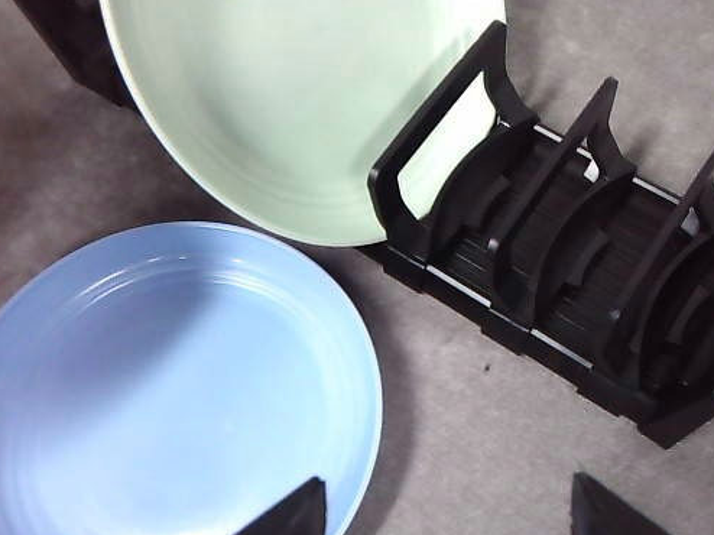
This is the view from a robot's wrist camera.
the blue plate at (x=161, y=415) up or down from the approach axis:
down
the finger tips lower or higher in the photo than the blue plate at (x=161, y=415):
lower
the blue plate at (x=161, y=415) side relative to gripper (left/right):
left
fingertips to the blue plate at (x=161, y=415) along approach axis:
176 millimeters
